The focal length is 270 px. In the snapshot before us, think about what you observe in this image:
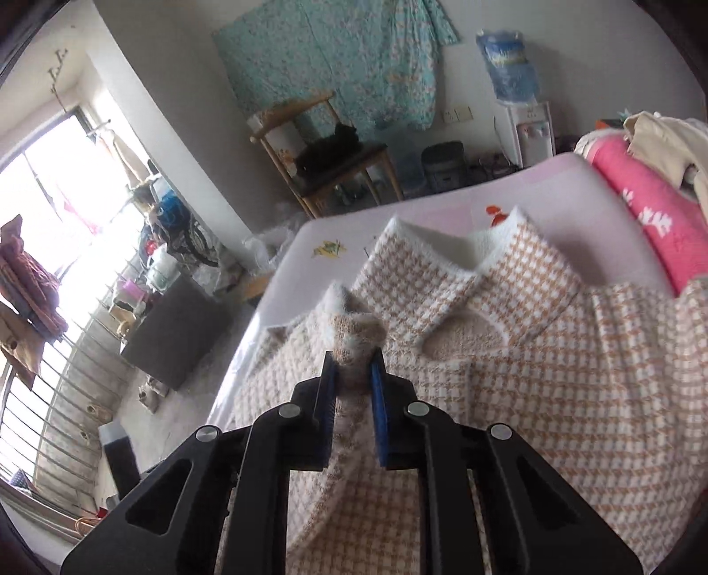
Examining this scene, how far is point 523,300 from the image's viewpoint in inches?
8.40

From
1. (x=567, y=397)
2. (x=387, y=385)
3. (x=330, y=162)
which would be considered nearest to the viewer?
(x=387, y=385)

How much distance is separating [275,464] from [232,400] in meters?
0.32

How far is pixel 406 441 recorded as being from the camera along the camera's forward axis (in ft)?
0.22

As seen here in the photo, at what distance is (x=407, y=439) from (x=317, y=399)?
32 millimetres

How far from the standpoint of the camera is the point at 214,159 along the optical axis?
1.18m

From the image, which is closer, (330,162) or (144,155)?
(330,162)

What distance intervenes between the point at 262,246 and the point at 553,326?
1366 mm

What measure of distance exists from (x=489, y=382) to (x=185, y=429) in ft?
4.33

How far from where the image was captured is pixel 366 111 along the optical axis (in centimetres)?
125.8

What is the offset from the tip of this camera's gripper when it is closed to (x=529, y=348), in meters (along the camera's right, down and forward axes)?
(0.151, 0.011, 0.062)

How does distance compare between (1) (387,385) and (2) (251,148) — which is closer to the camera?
(1) (387,385)

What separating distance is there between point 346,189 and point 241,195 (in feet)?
2.00

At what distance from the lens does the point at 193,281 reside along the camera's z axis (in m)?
1.21

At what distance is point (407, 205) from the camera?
445mm

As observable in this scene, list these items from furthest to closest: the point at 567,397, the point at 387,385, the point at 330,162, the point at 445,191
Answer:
1. the point at 445,191
2. the point at 330,162
3. the point at 567,397
4. the point at 387,385

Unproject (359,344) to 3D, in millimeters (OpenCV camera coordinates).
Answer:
(4, 22, 113)

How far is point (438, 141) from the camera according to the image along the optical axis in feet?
4.25

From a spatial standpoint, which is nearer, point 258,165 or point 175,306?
point 175,306

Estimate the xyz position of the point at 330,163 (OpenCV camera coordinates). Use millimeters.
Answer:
(-79, -513, 999)

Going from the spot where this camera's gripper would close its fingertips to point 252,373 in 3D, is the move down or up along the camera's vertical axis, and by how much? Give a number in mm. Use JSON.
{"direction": "down", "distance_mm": 60}

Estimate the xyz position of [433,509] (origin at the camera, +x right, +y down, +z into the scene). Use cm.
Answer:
(1.7, 4.5, 4.1)

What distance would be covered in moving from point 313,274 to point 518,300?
302 mm

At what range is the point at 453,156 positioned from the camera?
1.09 m

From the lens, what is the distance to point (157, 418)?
1125mm

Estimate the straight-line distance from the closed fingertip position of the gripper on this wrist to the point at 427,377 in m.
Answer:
0.12

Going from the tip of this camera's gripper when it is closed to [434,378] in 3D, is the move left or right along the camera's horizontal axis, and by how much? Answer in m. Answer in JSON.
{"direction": "right", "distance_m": 0.071}
